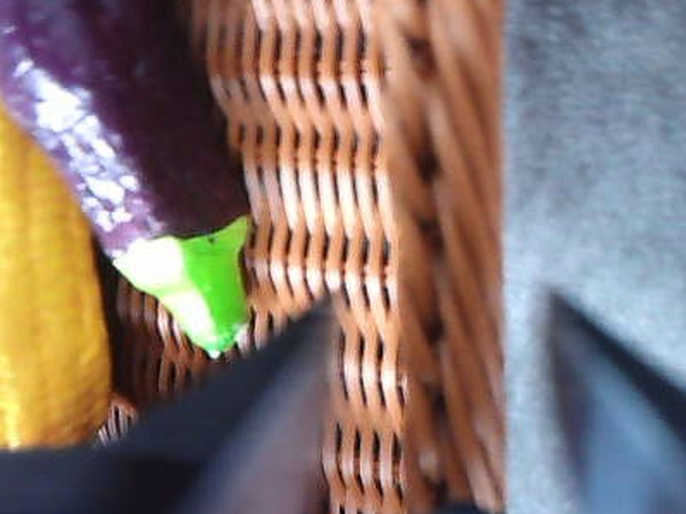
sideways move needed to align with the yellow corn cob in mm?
Left 101mm
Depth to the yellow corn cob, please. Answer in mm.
175mm
